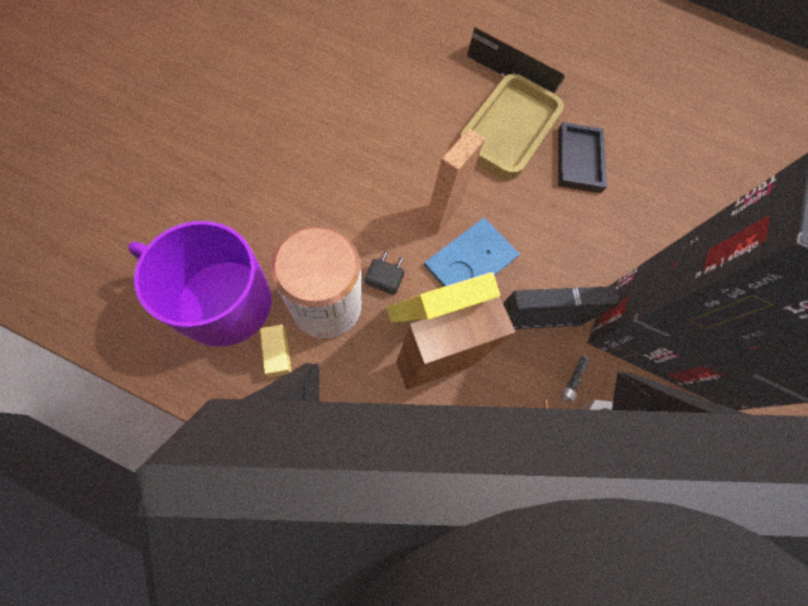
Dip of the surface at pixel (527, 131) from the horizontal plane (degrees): 0
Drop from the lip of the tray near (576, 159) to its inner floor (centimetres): 0.8
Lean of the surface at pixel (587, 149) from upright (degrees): 90
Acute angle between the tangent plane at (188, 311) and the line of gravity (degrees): 90
